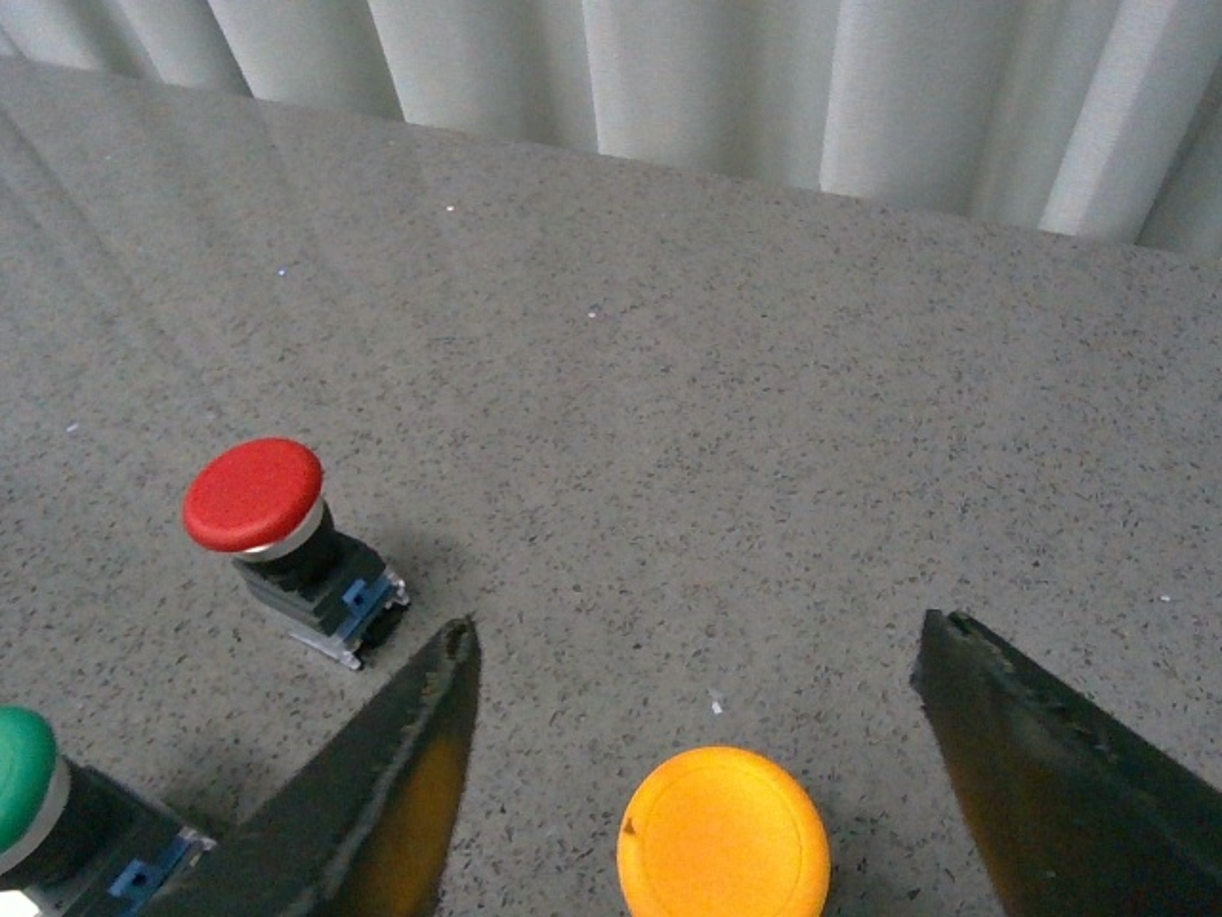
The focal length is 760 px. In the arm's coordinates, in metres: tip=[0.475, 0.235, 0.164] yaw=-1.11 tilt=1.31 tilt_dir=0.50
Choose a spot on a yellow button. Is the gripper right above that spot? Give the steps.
Yellow button: pixel (722, 835)
Going straight down, the gripper lands at: (692, 810)
Error right in the picture ≈ 0.005 m
Error up in the picture ≈ -0.005 m
Picture right, in the arm's axes = (cos(yaw), sin(yaw)) = (cos(-1.11), sin(-1.11)) = (0.445, -0.896)
Picture up, in the arm's axes = (-sin(yaw), cos(yaw)) = (0.896, 0.445)
Move = error right × picture right + error up × picture up = 0.005 × (0.445, -0.896) + (-0.005) × (0.896, 0.445) = (-0.002, -0.007) m
Target = tip + move = (0.475, 0.235) + (-0.002, -0.007) = (0.473, 0.228) m
Distance to move = √((-0.002)² + (-0.007)²) = 0.007 m
Lined up (within 0.02 m)? 0.007 < 0.02, so yes
